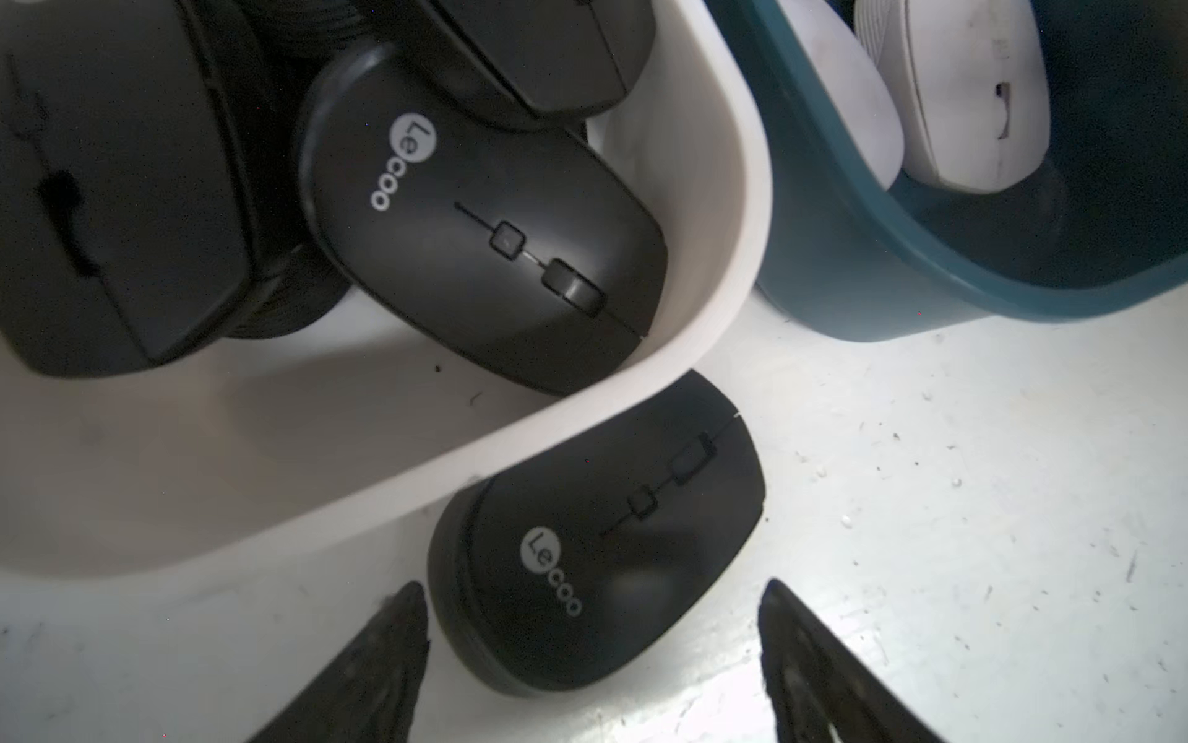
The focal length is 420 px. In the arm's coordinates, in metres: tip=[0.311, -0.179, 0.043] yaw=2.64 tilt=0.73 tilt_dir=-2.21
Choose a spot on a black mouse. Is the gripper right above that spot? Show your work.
Black mouse: pixel (575, 553)
Spot straight below the gripper: (590, 597)
Error right in the image ≈ -0.003 m
Error up in the image ≈ 0.010 m
Image right, in the arm's axes = (cos(yaw), sin(yaw)) = (cos(2.64), sin(2.64)) = (-0.877, 0.481)
Image up, in the arm's axes = (-sin(yaw), cos(yaw)) = (-0.481, -0.877)
Move = error right * image right + error up * image up = -0.003 * (-0.877, 0.481) + 0.010 * (-0.481, -0.877) = (-0.002, -0.010) m
New position = tip + move = (0.311, -0.179) + (-0.002, -0.010) = (0.309, -0.189) m
Distance to move = sqrt((-0.002)^2 + (-0.010)^2) = 0.010 m
Lined up (within 0.02 m)? 0.010 < 0.02, so yes
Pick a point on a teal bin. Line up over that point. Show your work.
Teal bin: pixel (909, 259)
Spot straight below the gripper: (590, 597)
Error right in the image ≈ 0.061 m
Error up in the image ≈ 0.065 m
Image right, in the arm's axes = (cos(yaw), sin(yaw)) = (cos(2.64), sin(2.64)) = (-0.877, 0.481)
Image up, in the arm's axes = (-sin(yaw), cos(yaw)) = (-0.481, -0.877)
Move = error right * image right + error up * image up = 0.061 * (-0.877, 0.481) + 0.065 * (-0.481, -0.877) = (-0.085, -0.028) m
New position = tip + move = (0.311, -0.179) + (-0.085, -0.028) = (0.226, -0.207) m
Distance to move = sqrt((-0.085)^2 + (-0.028)^2) = 0.089 m
Lined up before moving (within 0.02 m)? 0.089 >= 0.02, so no
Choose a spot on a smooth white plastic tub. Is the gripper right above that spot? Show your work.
Smooth white plastic tub: pixel (278, 411)
Spot straight below the gripper: (590, 597)
Error right in the image ≈ -0.089 m
Error up in the image ≈ 0.044 m
Image right, in the arm's axes = (cos(yaw), sin(yaw)) = (cos(2.64), sin(2.64)) = (-0.877, 0.481)
Image up, in the arm's axes = (-sin(yaw), cos(yaw)) = (-0.481, -0.877)
Move = error right * image right + error up * image up = -0.089 * (-0.877, 0.481) + 0.044 * (-0.481, -0.877) = (0.057, -0.081) m
New position = tip + move = (0.311, -0.179) + (0.057, -0.081) = (0.368, -0.260) m
Distance to move = sqrt(0.057^2 + (-0.081)^2) = 0.099 m
Lined up (within 0.02 m)? 0.099 >= 0.02, so no
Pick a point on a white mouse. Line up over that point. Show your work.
White mouse: pixel (955, 52)
Spot straight below the gripper: (590, 597)
Error right in the image ≈ 0.127 m
Error up in the image ≈ 0.159 m
Image right, in the arm's axes = (cos(yaw), sin(yaw)) = (cos(2.64), sin(2.64)) = (-0.877, 0.481)
Image up, in the arm's axes = (-sin(yaw), cos(yaw)) = (-0.481, -0.877)
Move = error right * image right + error up * image up = 0.127 * (-0.877, 0.481) + 0.159 * (-0.481, -0.877) = (-0.188, -0.078) m
New position = tip + move = (0.311, -0.179) + (-0.188, -0.078) = (0.123, -0.257) m
Distance to move = sqrt((-0.188)^2 + (-0.078)^2) = 0.204 m
Lined up before moving (within 0.02 m)? 0.204 >= 0.02, so no
